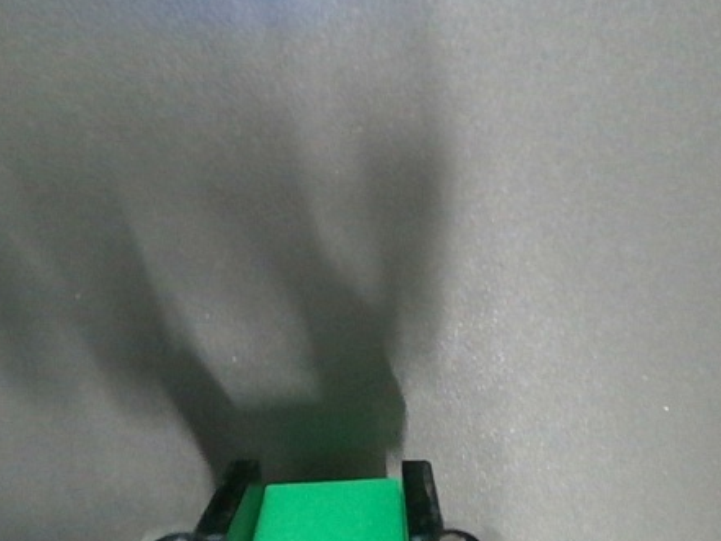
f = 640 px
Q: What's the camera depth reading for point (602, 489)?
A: 176 mm
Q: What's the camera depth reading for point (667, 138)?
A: 142 mm
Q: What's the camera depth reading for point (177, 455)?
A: 164 mm
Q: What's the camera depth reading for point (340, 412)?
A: 162 mm
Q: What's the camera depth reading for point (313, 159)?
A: 139 mm
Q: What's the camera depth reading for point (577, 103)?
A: 138 mm
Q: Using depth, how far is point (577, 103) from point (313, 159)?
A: 59 mm
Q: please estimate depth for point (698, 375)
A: 164 mm
